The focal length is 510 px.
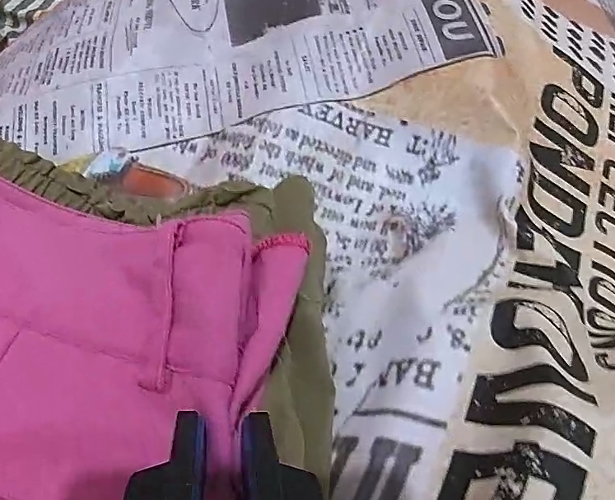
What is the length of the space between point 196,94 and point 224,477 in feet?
0.670

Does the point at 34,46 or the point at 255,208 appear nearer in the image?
the point at 255,208

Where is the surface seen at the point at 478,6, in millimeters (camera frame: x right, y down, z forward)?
(103, -140, 257)

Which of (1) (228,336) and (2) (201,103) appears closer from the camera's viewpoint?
(1) (228,336)

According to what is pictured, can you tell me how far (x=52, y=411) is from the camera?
4.72 inches

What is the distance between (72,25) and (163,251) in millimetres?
220

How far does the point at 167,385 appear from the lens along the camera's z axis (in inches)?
4.98

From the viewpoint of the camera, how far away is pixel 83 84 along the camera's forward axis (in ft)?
0.810

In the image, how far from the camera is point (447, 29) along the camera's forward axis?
25.1 centimetres

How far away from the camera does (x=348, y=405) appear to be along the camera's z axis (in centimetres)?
15.3

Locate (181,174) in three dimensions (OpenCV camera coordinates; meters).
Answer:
(-0.061, -0.038, 0.242)

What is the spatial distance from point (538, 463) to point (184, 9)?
0.287 m

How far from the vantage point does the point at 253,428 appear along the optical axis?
0.353 ft

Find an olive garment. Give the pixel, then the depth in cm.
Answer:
(308,324), 16.4 cm

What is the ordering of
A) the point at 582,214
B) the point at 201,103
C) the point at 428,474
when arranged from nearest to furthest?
1. the point at 428,474
2. the point at 582,214
3. the point at 201,103

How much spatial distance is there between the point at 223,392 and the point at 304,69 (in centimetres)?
18.7

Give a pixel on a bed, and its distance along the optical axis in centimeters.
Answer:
(600, 190), 23.8 centimeters

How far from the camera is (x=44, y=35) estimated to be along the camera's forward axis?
0.929ft

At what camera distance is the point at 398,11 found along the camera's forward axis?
0.260m
